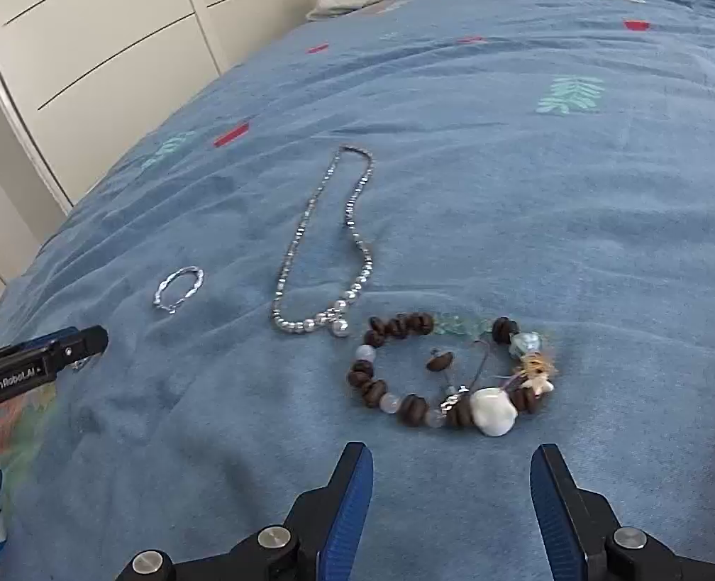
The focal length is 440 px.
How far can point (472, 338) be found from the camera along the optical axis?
168 millimetres

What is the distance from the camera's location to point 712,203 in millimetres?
173

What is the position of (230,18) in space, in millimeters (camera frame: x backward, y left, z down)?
(-1355, 524, -1005)

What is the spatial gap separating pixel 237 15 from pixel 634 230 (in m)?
1.686

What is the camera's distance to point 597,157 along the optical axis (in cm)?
23.2

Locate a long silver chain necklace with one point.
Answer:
(328, 241)

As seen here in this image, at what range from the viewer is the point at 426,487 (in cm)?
13.2

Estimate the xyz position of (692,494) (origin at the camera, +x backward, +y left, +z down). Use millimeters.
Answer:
(-95, -102, 63)

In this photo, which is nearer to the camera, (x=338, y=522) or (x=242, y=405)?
(x=338, y=522)

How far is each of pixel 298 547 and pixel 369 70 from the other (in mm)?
503

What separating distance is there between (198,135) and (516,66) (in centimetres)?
41.1

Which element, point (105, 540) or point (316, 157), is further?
point (316, 157)

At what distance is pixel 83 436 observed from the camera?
0.753ft

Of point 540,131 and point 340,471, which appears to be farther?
point 540,131

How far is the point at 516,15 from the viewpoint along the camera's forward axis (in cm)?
57.4

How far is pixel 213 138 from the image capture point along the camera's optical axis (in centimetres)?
48.8

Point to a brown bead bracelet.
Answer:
(441,375)

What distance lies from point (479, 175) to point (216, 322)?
0.569 feet

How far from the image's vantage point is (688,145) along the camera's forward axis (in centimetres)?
22.0
